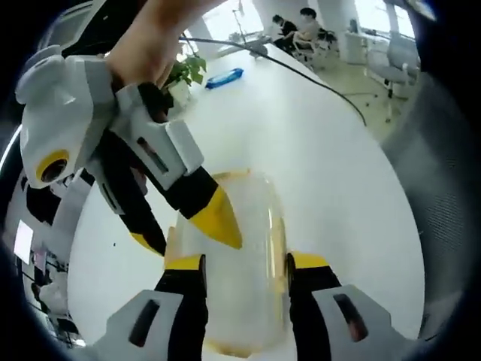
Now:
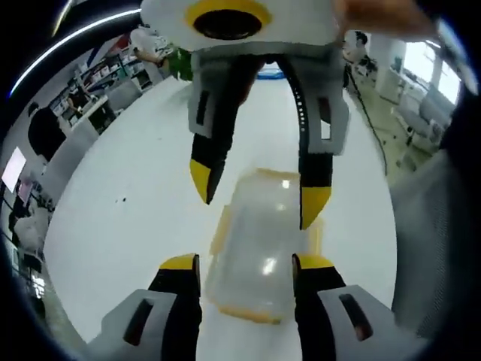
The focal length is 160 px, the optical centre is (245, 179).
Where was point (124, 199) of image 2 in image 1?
[114, 244]
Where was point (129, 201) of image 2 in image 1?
[120, 244]
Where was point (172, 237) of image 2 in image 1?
[156, 270]
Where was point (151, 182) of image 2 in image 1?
hidden
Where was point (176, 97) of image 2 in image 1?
hidden
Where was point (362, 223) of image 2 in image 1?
[359, 199]
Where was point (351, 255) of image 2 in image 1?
[354, 244]
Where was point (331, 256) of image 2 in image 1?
[326, 253]
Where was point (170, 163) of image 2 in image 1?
hidden
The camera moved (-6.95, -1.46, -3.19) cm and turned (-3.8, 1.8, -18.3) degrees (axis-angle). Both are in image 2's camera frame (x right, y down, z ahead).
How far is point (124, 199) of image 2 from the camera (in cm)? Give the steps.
Match in image 1: (114, 244)
Lens distortion: too large to triangulate
Depth by eye: about 30.1 cm
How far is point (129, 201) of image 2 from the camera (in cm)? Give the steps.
Match in image 1: (120, 244)
Lens distortion: too large to triangulate
Depth by eye: about 29.5 cm
